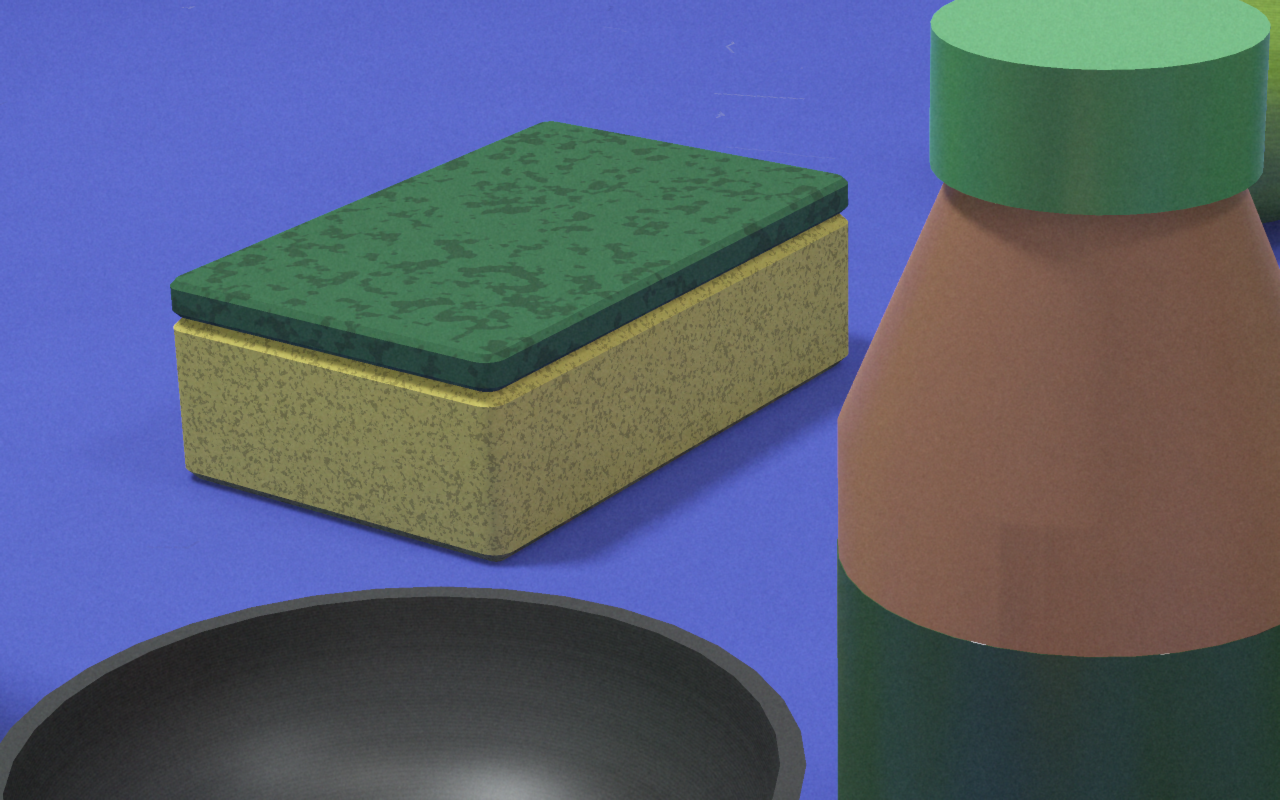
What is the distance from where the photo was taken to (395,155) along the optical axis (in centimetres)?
67.5

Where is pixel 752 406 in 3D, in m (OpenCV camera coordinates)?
(0.019, 0.001, 0.533)

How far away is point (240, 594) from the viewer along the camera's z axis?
47.7cm

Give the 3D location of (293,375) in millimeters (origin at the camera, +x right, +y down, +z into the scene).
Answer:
(-53, -4, 495)

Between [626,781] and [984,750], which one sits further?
[626,781]

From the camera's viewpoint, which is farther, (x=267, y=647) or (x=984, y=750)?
(x=267, y=647)

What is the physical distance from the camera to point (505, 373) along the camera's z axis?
0.473m

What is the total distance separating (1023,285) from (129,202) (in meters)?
0.395

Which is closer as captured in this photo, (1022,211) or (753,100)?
(1022,211)

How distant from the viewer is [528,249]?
0.514 meters

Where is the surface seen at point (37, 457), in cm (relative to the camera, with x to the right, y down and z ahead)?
(-9.9, 0.9, 52.8)

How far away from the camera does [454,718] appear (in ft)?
1.346

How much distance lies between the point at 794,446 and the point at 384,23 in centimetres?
28.1

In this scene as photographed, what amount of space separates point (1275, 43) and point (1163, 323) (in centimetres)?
31.3

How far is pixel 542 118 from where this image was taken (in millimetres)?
697

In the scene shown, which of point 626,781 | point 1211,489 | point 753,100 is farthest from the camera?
point 753,100

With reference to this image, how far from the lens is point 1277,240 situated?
611mm

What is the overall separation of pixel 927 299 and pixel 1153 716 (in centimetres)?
4.2

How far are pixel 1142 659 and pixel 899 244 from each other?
33.5cm

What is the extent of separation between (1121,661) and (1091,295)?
33mm

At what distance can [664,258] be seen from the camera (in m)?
0.509

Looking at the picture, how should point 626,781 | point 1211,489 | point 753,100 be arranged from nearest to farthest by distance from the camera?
1. point 1211,489
2. point 626,781
3. point 753,100

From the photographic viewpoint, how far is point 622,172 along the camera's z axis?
0.550m
